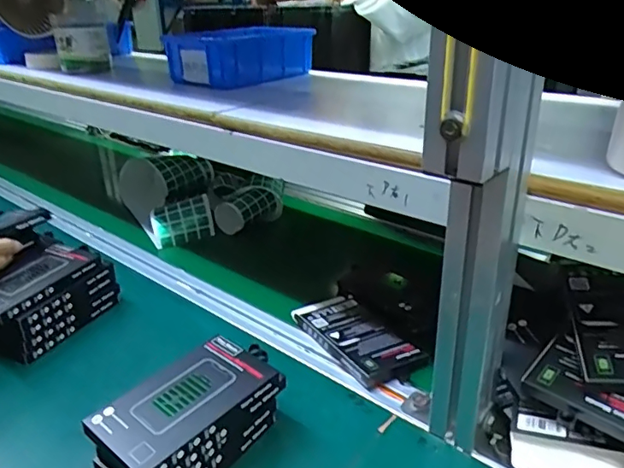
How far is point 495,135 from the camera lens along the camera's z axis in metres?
0.304

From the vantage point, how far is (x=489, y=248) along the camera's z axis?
14.45 inches

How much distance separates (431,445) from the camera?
17.82 inches

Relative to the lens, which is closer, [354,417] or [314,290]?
[354,417]

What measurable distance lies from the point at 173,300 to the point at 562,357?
48.1 centimetres

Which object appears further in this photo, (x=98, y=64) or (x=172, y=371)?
(x=98, y=64)

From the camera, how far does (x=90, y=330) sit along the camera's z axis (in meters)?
0.632

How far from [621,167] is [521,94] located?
10.0cm

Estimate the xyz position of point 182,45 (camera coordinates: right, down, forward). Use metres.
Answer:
(-0.172, -0.251, 0.707)

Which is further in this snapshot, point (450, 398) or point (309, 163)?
point (309, 163)

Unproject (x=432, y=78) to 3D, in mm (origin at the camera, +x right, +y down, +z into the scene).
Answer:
(69, -89, 304)

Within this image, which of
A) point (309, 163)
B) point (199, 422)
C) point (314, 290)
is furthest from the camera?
point (309, 163)

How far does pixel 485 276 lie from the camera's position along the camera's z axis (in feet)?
1.234

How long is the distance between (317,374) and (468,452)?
161 mm

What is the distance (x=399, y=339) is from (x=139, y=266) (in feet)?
1.133

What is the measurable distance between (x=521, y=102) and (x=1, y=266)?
0.569m

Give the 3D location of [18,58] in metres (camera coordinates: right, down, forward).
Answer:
(-0.533, -0.319, 0.966)

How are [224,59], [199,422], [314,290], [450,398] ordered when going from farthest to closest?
[314,290]
[224,59]
[450,398]
[199,422]

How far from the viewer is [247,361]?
0.451 meters

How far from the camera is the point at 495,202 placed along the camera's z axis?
351mm

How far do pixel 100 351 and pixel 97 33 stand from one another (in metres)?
0.490

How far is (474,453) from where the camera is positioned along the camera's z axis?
1.446 ft

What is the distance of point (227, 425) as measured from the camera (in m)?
0.410
